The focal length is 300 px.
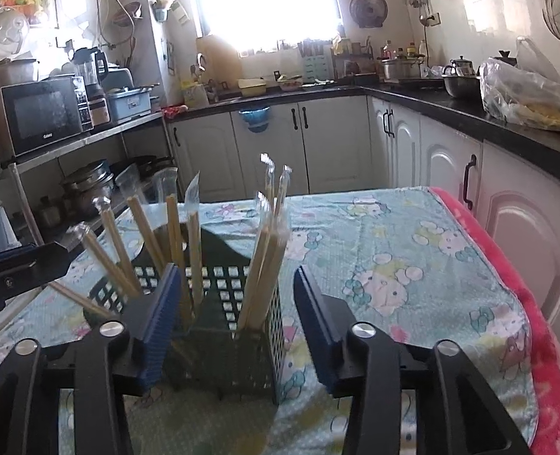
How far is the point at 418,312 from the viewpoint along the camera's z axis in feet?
1.067

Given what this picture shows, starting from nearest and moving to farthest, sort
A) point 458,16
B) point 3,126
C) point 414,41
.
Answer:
point 3,126
point 458,16
point 414,41

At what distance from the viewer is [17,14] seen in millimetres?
708

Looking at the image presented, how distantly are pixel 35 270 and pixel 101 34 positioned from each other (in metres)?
2.148

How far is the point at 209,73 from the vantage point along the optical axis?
199.1cm

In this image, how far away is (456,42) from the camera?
1.210 m

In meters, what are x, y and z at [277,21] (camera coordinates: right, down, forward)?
(0.035, -1.580, 1.910)

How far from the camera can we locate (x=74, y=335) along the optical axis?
13.15 inches

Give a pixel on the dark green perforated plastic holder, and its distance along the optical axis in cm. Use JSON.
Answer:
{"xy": [235, 346], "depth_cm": 21.9}

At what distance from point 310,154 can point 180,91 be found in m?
1.212

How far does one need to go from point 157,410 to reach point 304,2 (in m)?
2.500

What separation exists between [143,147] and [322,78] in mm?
1373

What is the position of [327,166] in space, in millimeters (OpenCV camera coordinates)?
(295, -364, 1790)

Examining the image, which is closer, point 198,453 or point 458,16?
point 198,453

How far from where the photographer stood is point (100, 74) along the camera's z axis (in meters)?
1.122

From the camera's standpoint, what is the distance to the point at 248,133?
1723 millimetres

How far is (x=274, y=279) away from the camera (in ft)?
0.598
